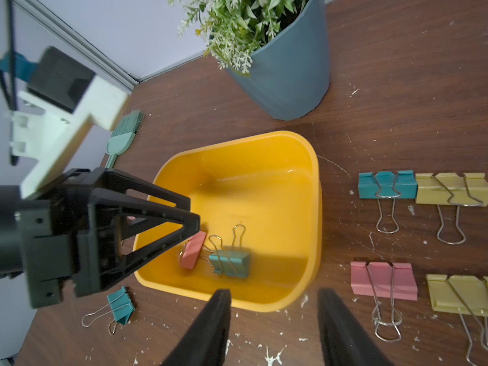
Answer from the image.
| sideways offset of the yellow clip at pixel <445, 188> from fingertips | right 16 cm |
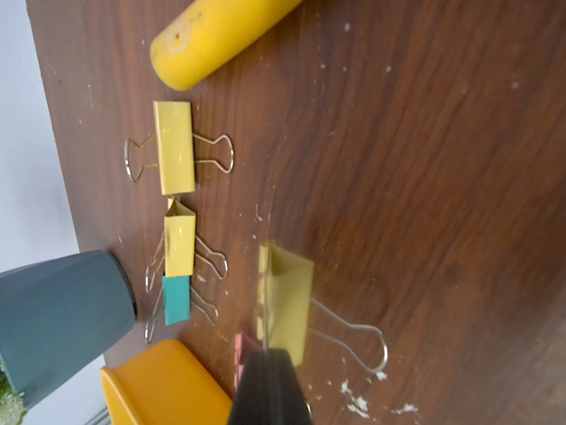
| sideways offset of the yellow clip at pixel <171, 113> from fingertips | left 5 cm |
